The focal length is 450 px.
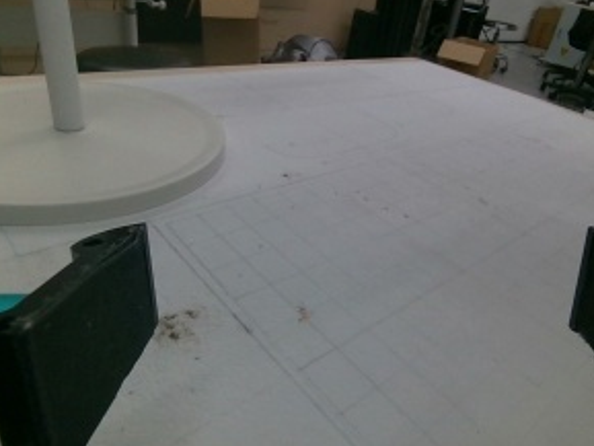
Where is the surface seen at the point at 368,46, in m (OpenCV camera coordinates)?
(0.478, -1.166, 2.899)

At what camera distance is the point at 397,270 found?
0.789 feet

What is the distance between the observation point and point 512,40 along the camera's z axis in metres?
3.84

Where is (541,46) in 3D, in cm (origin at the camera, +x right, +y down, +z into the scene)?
(217.1, -156.7, 380.8)

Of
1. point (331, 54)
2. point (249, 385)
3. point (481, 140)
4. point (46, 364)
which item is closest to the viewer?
point (46, 364)

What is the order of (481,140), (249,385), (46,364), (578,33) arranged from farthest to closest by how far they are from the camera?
(578,33) > (481,140) > (249,385) > (46,364)

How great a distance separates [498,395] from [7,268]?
0.708ft

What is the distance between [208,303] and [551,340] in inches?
6.39

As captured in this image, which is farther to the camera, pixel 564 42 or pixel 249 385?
pixel 564 42

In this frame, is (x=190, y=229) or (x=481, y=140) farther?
(x=481, y=140)

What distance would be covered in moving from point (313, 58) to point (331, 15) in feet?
2.09

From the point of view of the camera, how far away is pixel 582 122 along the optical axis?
0.58m

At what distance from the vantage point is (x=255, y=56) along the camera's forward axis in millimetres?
2311

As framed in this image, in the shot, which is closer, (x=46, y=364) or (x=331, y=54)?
(x=46, y=364)

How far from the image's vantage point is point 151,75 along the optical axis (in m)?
0.49

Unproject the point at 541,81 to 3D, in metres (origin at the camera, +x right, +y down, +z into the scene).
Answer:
(1.935, -1.121, 3.400)

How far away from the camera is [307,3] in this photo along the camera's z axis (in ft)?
9.20

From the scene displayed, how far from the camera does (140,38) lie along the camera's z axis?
2065 millimetres

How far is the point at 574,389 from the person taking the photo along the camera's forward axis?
0.601ft

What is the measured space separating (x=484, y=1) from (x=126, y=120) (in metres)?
3.79

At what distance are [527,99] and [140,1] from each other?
164.9 cm

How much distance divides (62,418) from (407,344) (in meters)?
0.16

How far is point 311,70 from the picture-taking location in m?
0.61
